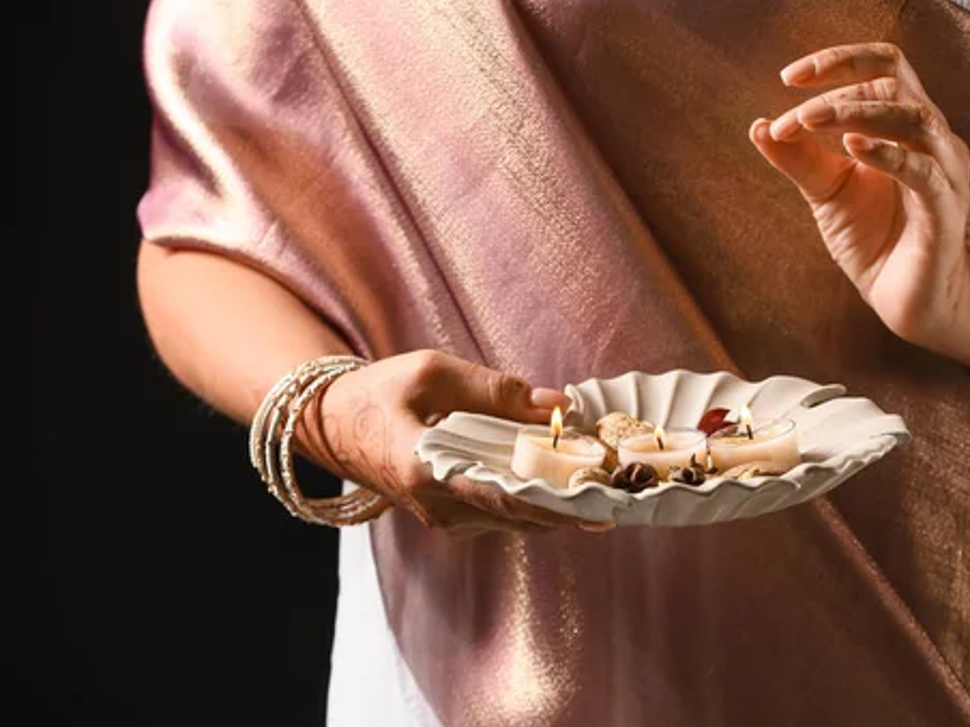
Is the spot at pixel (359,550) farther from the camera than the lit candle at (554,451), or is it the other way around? That would be the spot at pixel (359,550).
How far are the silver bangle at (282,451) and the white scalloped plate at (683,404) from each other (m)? 0.196 m
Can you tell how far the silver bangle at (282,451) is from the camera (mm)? Close to 1552 mm.
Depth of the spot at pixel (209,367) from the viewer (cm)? Maybe 160.1 cm.
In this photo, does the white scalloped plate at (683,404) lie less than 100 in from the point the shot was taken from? yes
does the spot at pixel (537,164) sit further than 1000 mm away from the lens yes
